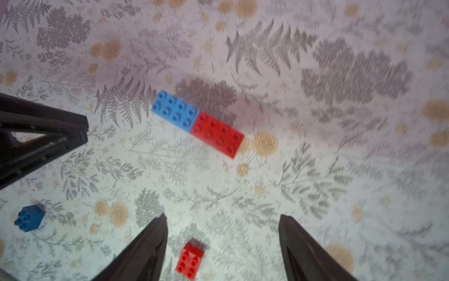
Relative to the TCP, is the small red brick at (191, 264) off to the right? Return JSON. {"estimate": false}
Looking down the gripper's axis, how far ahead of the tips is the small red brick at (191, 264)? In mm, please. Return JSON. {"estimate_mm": 67}
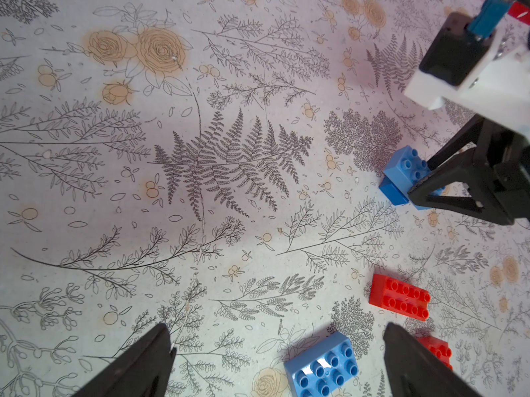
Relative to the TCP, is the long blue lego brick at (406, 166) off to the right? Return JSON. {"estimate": true}
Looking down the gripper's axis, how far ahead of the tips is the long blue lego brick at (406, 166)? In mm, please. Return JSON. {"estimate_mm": 159}
